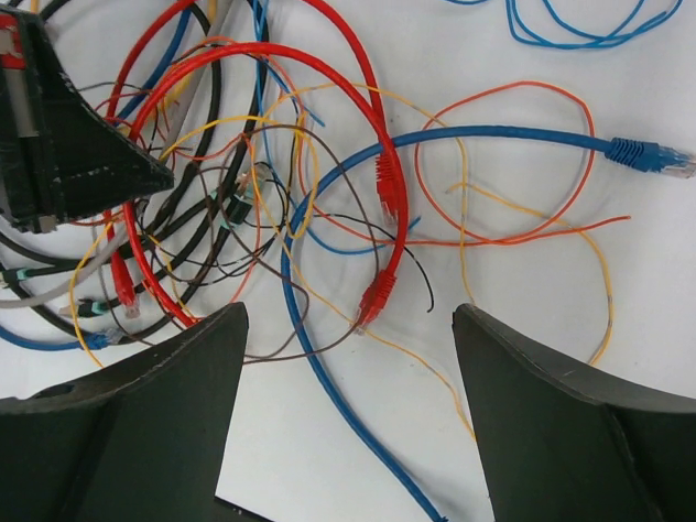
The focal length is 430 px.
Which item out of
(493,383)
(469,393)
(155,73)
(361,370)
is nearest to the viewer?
(493,383)

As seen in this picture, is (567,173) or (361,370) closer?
(567,173)

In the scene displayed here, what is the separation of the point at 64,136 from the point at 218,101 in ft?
0.36

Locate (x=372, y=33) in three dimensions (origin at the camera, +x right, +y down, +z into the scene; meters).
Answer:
(0.016, -0.145, 0.274)

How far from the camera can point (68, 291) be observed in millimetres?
342

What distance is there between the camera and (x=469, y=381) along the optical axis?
0.13m

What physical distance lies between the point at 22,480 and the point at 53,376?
373 millimetres

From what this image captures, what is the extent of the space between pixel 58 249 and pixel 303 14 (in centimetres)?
26.6

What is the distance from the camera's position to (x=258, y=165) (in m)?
0.29

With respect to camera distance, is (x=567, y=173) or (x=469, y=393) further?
(x=567, y=173)

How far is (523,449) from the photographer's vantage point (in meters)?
0.09

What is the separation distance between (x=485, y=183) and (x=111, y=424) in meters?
0.23

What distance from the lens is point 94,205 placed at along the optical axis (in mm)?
248

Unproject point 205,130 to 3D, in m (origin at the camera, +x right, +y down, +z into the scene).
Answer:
(-0.100, -0.091, 0.302)

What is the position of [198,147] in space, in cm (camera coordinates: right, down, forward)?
(-10.7, -8.2, 30.9)

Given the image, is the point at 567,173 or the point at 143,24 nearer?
the point at 567,173

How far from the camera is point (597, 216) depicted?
23.8 cm

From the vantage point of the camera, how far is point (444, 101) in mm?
262

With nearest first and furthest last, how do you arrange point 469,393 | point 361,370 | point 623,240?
point 469,393, point 623,240, point 361,370

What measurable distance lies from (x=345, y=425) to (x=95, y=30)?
0.35 m

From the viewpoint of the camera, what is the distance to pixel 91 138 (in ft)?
0.76

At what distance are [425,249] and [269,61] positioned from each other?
0.16 metres

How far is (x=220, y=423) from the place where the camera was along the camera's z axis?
0.396 ft
